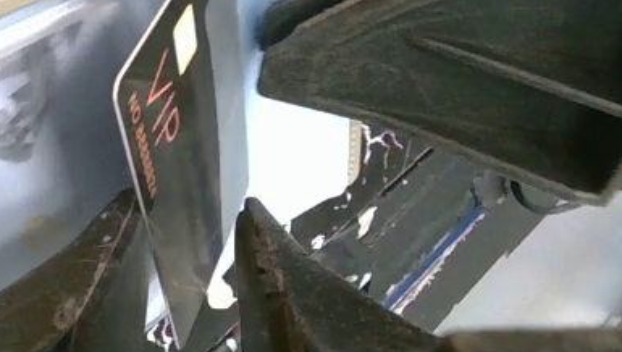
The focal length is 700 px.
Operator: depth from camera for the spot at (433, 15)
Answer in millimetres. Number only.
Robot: 148
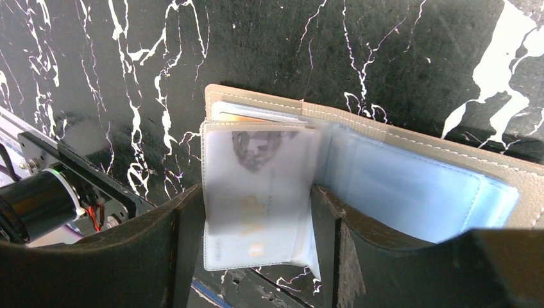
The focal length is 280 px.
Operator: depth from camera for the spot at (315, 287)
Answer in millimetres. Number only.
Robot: 187
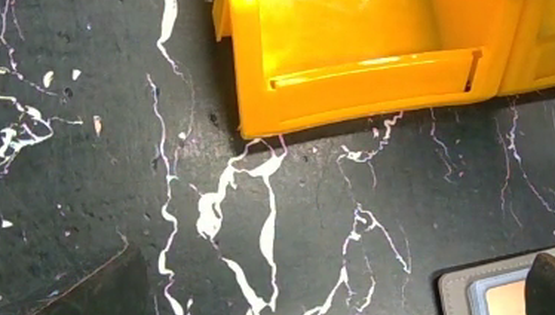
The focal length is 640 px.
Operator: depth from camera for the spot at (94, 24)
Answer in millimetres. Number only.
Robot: 300
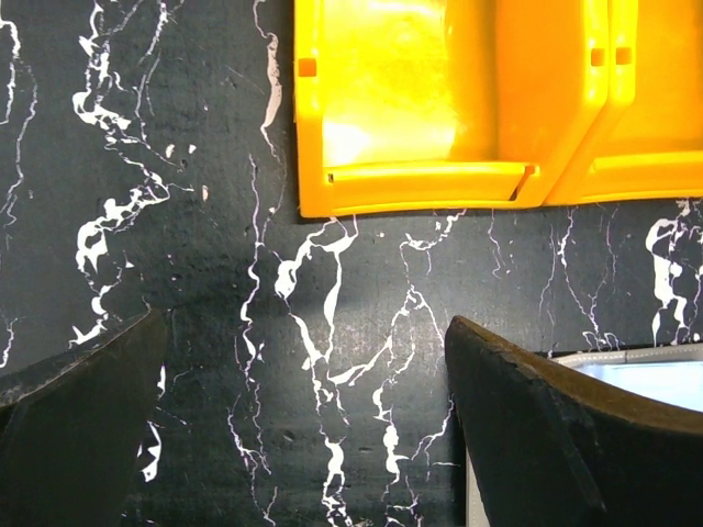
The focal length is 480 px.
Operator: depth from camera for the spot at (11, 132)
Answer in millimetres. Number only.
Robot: 232
